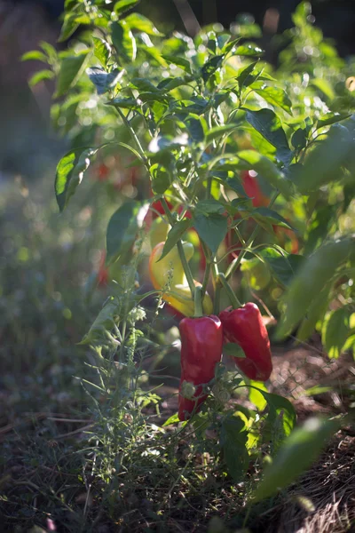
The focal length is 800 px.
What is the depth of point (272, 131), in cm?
84.5
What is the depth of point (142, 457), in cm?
89.8
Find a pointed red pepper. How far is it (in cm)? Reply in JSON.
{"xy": [198, 358], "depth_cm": 87.4}
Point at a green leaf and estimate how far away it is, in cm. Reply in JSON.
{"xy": [311, 282], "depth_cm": 70.5}
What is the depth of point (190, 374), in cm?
88.5
